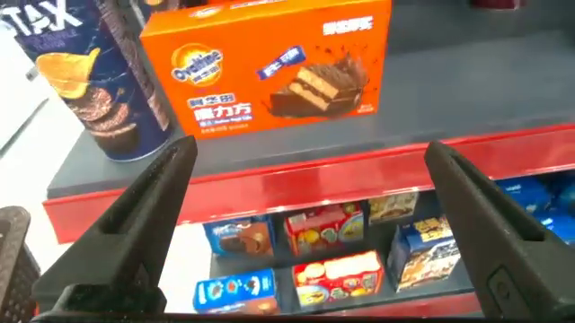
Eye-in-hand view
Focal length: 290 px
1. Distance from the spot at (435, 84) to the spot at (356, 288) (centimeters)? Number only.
37.4
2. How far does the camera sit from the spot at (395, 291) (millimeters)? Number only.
528
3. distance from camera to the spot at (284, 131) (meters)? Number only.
0.262
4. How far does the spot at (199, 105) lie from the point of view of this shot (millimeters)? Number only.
244
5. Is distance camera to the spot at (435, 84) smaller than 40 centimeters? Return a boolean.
True
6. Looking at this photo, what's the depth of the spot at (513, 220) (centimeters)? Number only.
8.5
